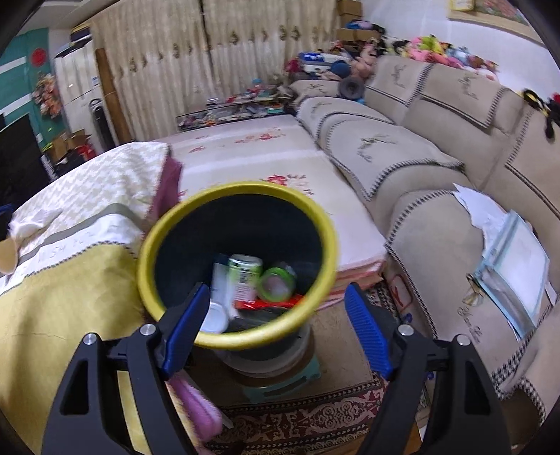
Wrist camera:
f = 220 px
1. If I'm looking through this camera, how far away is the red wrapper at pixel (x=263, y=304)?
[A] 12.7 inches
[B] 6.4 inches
A
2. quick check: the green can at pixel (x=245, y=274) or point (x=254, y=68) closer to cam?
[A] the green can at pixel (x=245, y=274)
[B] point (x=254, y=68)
A
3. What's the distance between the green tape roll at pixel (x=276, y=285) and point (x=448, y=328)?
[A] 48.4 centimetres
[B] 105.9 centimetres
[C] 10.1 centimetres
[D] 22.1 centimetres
A
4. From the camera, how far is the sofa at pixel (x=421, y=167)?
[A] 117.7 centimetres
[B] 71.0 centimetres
B
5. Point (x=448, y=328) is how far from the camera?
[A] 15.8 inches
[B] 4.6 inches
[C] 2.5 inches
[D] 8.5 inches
A
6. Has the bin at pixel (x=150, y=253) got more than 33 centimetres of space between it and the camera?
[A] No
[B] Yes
A
